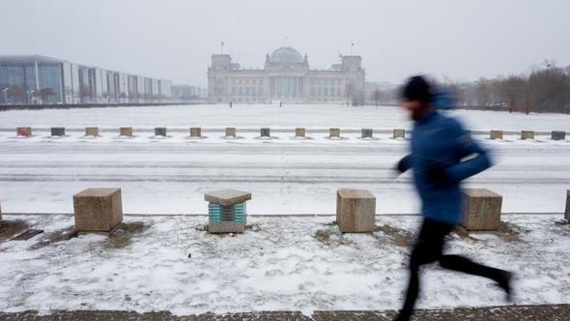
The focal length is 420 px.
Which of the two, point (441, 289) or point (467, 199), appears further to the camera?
point (467, 199)

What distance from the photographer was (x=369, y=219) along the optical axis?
6.64 meters

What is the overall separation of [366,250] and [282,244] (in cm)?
121

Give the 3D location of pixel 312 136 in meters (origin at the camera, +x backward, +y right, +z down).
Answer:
(-23.14, 1.52, -1.31)

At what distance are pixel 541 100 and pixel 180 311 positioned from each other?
91238mm

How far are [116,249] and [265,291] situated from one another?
2476mm

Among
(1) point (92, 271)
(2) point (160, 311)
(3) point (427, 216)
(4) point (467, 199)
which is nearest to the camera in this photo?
(3) point (427, 216)

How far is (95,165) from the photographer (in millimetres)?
13602

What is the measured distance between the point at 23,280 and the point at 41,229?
2010 millimetres

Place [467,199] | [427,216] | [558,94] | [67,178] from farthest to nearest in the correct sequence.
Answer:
[558,94] → [67,178] → [467,199] → [427,216]

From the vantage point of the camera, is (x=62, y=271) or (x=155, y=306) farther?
(x=62, y=271)

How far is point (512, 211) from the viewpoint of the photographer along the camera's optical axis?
8443 millimetres

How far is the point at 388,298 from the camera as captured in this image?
4561 millimetres

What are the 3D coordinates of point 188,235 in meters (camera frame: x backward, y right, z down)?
(-6.49, -1.49, 1.16)

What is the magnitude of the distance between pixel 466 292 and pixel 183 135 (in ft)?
67.0

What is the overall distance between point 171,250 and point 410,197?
5.83m

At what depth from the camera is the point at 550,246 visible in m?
6.16

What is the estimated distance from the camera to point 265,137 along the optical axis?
22.1 m

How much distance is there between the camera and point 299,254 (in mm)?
5761

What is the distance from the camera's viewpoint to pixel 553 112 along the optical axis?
230ft

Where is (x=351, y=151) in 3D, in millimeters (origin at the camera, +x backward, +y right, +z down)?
(-17490, 2763, -382)

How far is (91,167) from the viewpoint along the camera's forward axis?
43.5 ft
